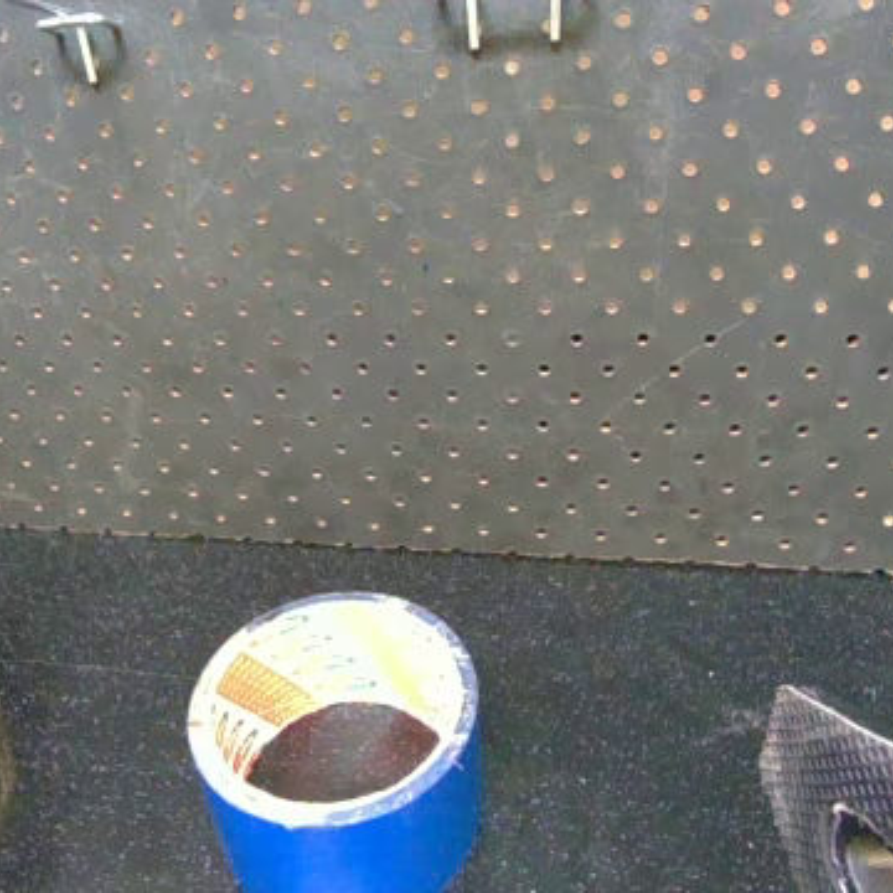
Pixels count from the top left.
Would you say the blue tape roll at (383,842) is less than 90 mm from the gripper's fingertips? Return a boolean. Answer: false
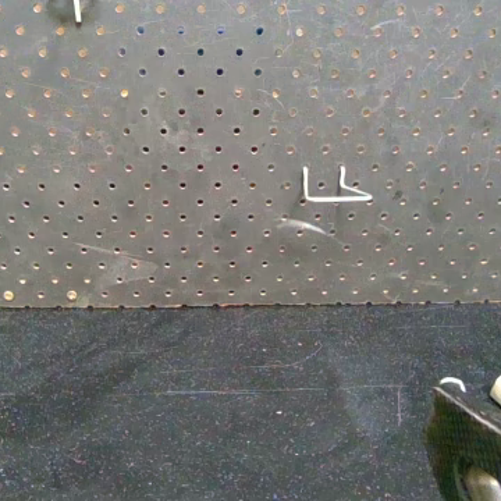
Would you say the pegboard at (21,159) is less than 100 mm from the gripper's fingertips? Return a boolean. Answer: false
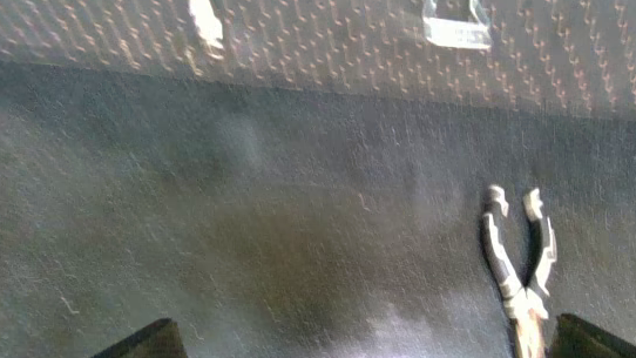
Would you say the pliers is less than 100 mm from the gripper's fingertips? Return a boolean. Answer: false
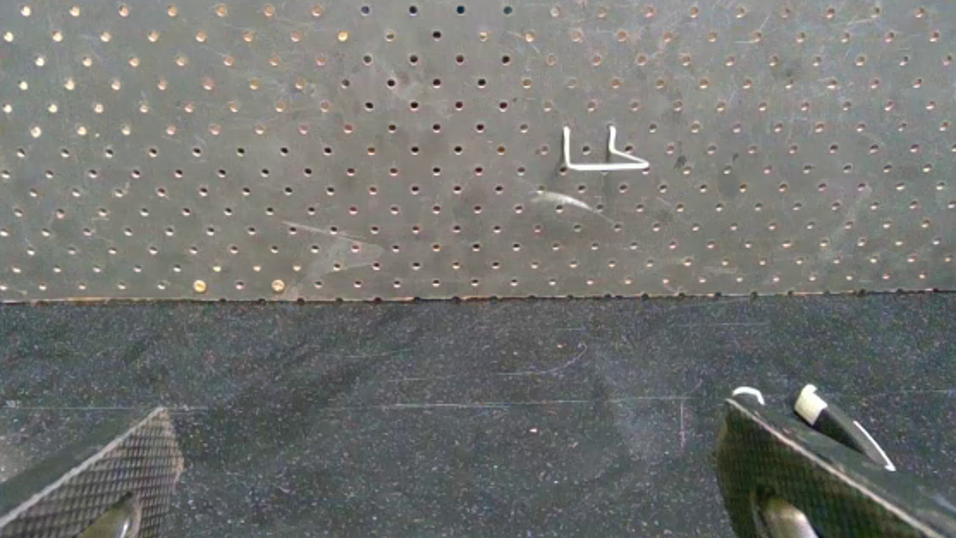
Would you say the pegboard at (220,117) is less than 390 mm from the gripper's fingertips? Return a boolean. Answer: true
